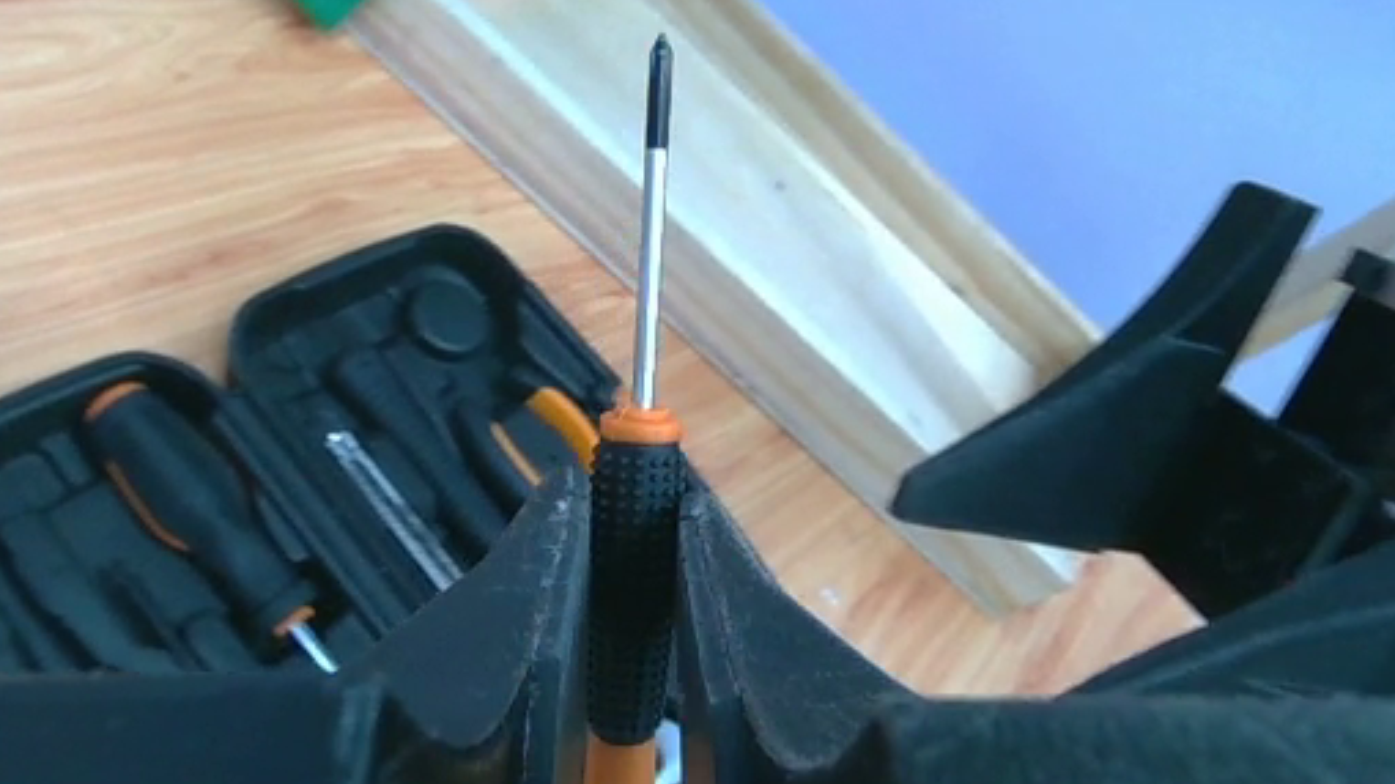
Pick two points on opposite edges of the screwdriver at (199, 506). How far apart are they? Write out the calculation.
Actual size: about 10.0 cm
Opposite edges: (93, 400), (312, 619)
Apparent size = sqrt((312 - 93)^2 + (619 - 400)^2) = 310 px
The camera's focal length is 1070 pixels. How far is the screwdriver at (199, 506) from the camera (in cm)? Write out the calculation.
Depth = focal length * actual size / apparent size = 1070 * 10.0 / 310 = 34.5 cm
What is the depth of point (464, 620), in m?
0.09
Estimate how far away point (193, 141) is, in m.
0.46
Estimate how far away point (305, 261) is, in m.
0.46
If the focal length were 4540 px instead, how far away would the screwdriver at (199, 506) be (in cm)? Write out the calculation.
Depth = focal length * actual size / apparent size = 4540 * 10.0 / 310 = 146.5 cm
